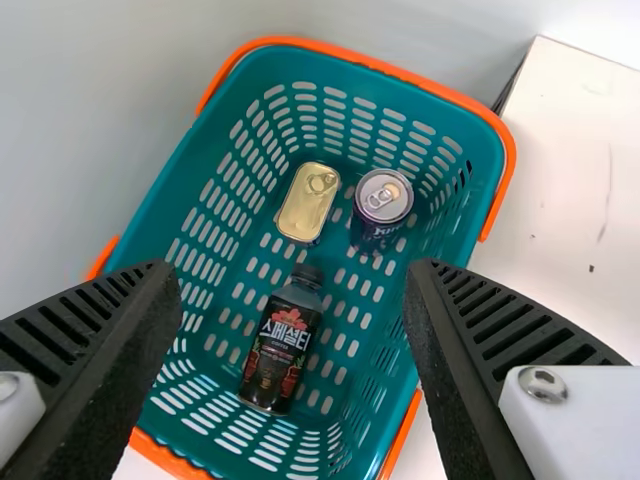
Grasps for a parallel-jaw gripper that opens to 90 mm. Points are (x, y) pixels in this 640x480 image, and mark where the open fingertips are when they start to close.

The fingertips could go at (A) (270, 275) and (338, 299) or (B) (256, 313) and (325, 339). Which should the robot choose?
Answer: B

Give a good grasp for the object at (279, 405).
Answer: [[253, 322], [323, 346]]

